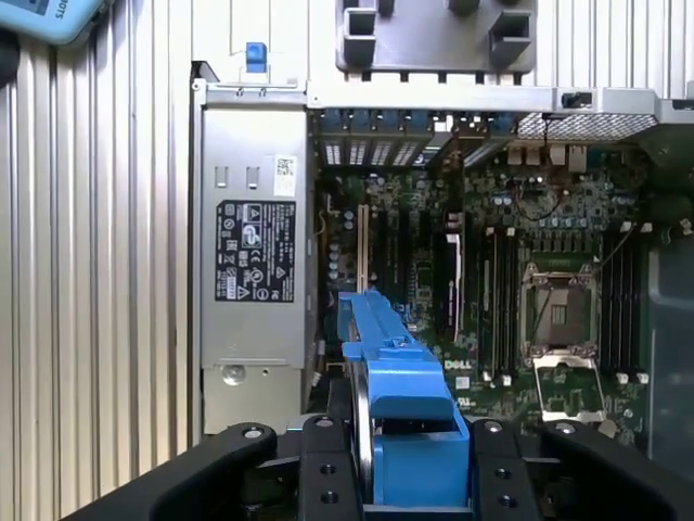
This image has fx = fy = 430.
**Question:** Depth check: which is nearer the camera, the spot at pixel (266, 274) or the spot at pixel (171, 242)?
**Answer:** Of the spot at pixel (266, 274) and the spot at pixel (171, 242), the shallower in depth is the spot at pixel (266, 274).

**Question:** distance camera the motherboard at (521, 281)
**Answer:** The distance from the camera to the motherboard at (521, 281) is 16.4 inches.

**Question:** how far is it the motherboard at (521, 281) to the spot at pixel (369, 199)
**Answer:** The distance of the motherboard at (521, 281) from the spot at pixel (369, 199) is about 6.7 inches.

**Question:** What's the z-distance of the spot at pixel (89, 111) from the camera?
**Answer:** The estimated depth of the spot at pixel (89, 111) from the camera is 17.0 inches.

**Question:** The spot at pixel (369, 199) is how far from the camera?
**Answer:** The estimated depth of the spot at pixel (369, 199) from the camera is 16.3 inches.

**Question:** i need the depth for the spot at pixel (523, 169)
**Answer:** The camera sees the spot at pixel (523, 169) at a depth of 16.2 inches.

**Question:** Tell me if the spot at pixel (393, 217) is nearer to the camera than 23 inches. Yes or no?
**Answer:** Yes.

